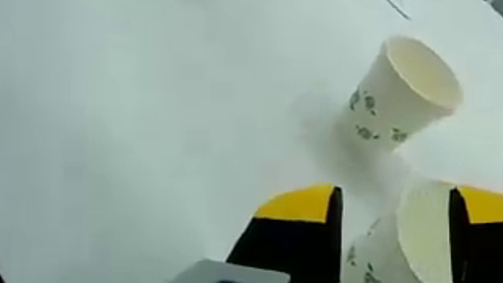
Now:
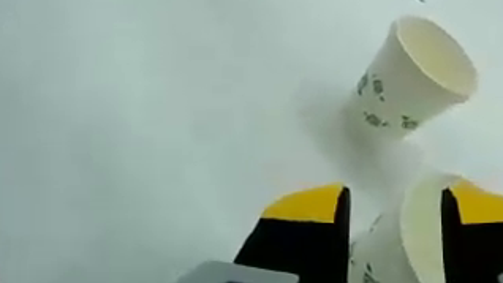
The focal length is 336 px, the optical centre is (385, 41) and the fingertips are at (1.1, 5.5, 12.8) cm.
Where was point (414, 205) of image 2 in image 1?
[411, 209]
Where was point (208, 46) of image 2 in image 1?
[205, 64]
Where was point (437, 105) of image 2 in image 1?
[425, 118]
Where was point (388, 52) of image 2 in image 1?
[378, 71]
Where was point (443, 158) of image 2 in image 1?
[432, 168]
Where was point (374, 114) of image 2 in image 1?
[365, 128]
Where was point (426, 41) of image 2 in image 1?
[414, 60]
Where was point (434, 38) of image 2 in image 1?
[421, 57]
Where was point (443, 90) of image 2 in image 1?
[430, 104]
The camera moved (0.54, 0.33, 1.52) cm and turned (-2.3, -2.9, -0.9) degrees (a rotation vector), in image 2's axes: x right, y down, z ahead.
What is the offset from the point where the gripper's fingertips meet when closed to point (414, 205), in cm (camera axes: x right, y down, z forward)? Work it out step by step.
Match in image 1: (411, 209)
Lens distortion: too large to triangulate
Depth by eye ≈ 13.0 cm
Right of the camera ≈ 1.2 cm
Down from the camera ≈ 7.0 cm
From the fingertips = (right, down, depth) - fingertips = (1.2, 7.0, 13.0) - (1.1, 5.5, 12.8) = (0.1, 1.5, 0.2) cm
Between the fingers? maybe
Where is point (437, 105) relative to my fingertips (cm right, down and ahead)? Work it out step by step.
Match in image 1: (425, 118)
Lens distortion: small
Corrected for the turn = (425, 118) rotated by (2.3, 2.9, 0.9) degrees = (441, 105)
Disparity in x = 441 - 437 = 4 px, too small to triangulate
Depth by eye ≈ 21.4 cm
Right of the camera ≈ 3.4 cm
Down from the camera ≈ 4.2 cm
From the fingertips = (right, down, depth) - fingertips = (3.4, 4.2, 21.4) - (1.1, 5.5, 12.8) = (2.3, -1.3, 8.6) cm
Between the fingers? no
